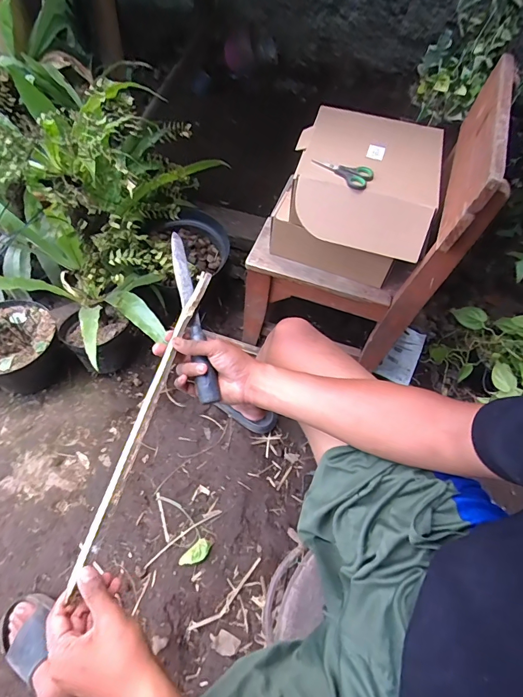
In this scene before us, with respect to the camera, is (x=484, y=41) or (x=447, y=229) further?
(x=484, y=41)

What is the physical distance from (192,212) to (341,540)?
0.943m

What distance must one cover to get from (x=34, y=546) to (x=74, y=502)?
0.112m

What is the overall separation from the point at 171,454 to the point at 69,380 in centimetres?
36.2

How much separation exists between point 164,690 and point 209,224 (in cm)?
105.6

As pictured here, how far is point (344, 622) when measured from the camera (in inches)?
16.42

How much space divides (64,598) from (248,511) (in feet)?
1.974

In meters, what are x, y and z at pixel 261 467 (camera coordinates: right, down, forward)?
(-0.001, 0.307, 1.025)

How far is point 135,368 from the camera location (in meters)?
1.120

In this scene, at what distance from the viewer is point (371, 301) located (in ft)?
2.874

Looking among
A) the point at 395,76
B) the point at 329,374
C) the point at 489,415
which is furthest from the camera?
the point at 395,76

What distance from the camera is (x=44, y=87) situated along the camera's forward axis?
0.862 meters

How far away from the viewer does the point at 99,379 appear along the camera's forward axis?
3.607ft

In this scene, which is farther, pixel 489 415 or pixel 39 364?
pixel 39 364

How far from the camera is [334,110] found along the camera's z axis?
2.851 ft

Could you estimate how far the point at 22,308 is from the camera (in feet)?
3.378

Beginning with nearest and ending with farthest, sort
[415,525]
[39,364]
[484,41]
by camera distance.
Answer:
[415,525] → [484,41] → [39,364]

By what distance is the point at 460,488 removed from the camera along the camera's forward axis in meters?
0.458

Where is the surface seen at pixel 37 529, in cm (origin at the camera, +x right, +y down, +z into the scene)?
(-50.1, 40.4, 88.6)

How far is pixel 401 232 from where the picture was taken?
2.396 feet

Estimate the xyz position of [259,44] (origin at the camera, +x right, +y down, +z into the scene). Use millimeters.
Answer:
(-11, -1446, 1890)

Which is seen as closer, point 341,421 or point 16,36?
point 341,421

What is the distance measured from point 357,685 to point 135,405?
2.754ft
